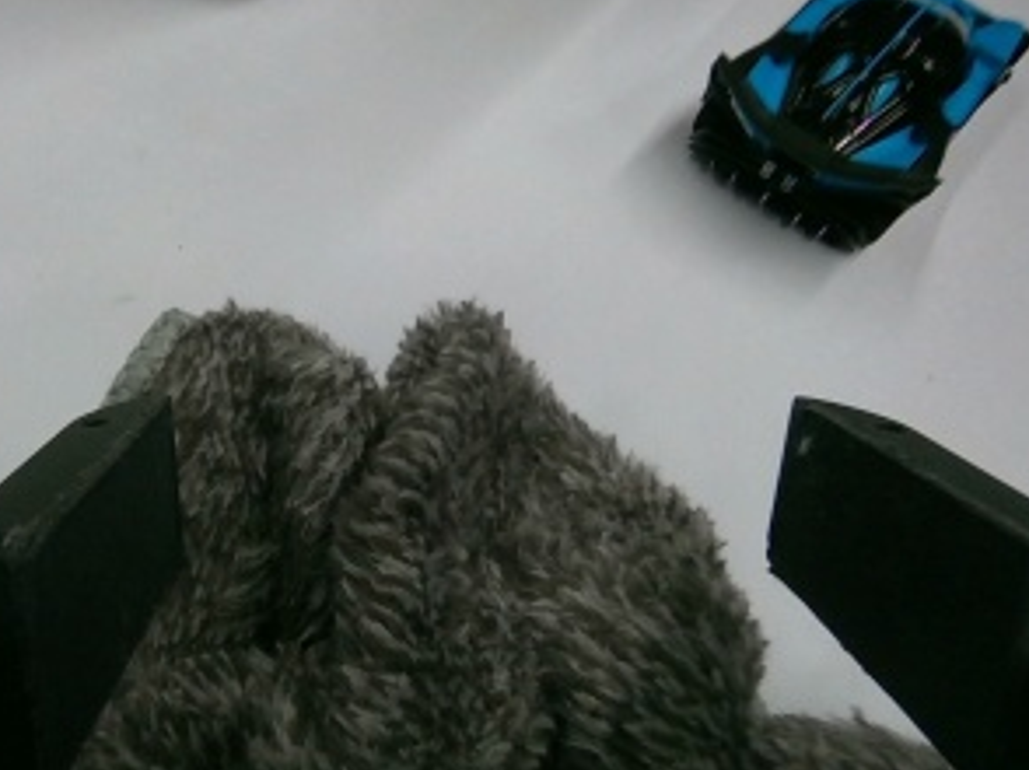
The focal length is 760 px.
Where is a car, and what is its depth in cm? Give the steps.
Pixel: (834, 113)
Opposite edges: (771, 35), (942, 149)
Apparent size = √((942 − 771)² + (149 − 35)²) = 206 px
True size ≈ 6.2 cm
Depth = focal length × true size ÷ apparent size = 760 × 6.2 ÷ 206 = 22.9 cm
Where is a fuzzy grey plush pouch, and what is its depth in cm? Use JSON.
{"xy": [453, 628], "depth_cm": 10.5}
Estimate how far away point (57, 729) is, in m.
0.066
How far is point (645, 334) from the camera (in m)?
0.208
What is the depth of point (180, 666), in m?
0.106
